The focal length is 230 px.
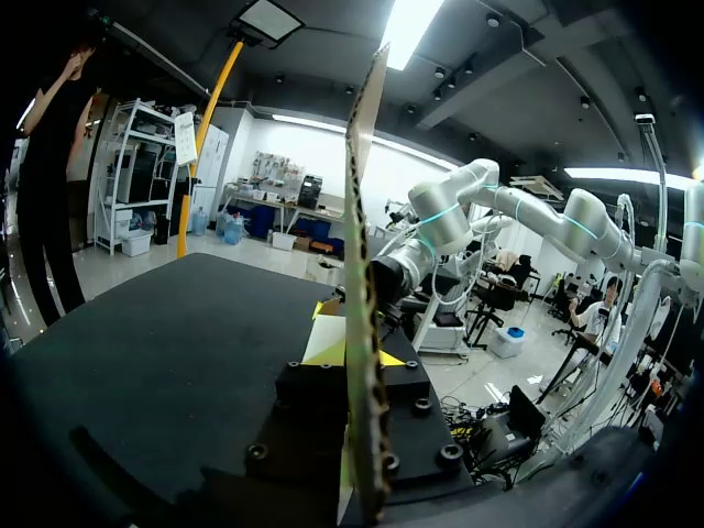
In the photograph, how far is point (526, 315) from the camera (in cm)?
376.2

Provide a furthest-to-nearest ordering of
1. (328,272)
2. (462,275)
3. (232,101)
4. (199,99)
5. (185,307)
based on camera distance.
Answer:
(232,101), (199,99), (328,272), (462,275), (185,307)

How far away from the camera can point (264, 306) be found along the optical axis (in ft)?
1.59

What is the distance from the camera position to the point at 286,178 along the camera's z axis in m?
4.51

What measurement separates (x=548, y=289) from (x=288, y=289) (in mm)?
7358

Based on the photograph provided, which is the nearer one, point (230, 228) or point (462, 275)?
point (462, 275)

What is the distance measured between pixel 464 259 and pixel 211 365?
2.06 meters

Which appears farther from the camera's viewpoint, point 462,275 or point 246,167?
point 246,167

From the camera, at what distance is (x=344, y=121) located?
154.95 inches

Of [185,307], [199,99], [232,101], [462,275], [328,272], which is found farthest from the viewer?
[232,101]

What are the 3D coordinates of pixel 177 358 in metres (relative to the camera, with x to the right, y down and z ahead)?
(-0.257, 0.146, 0.243)

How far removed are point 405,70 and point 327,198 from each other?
112.30 inches

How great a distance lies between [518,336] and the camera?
77.82 inches

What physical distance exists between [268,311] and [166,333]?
23.0 cm

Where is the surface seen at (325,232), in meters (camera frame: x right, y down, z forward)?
(-0.557, -0.486, 4.413)

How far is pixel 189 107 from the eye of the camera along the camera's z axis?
7.584 feet

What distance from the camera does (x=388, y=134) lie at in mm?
4093

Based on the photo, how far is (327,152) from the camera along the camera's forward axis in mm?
4483

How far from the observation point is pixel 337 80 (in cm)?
335.9

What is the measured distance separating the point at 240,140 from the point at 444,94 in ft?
12.77

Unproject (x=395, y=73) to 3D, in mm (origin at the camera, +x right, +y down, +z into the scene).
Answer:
(643, -2879, 2731)

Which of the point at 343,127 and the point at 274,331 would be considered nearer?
the point at 274,331

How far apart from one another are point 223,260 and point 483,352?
2419 millimetres
